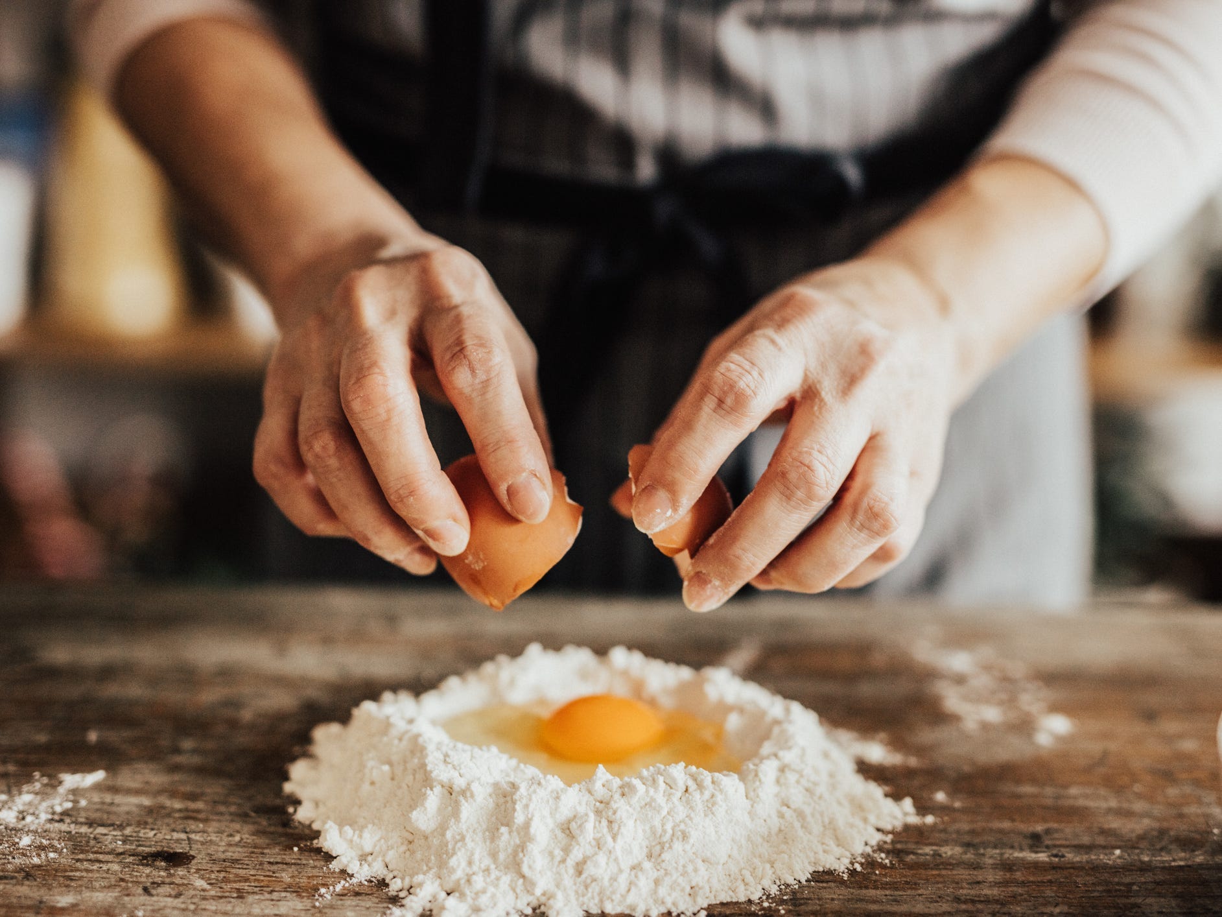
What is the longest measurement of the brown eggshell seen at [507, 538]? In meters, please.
0.046
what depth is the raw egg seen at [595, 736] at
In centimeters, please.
45.9
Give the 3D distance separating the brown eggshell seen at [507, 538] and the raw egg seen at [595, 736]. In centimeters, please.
7.6
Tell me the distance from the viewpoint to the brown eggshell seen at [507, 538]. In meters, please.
0.430
